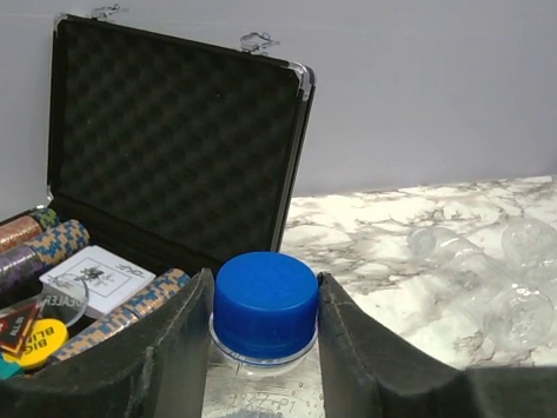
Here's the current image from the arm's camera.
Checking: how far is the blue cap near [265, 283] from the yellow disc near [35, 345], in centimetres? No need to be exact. About 32 cm
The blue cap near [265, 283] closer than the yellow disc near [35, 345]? Yep
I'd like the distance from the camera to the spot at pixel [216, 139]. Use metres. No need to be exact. About 0.43 m
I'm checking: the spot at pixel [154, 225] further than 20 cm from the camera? Yep
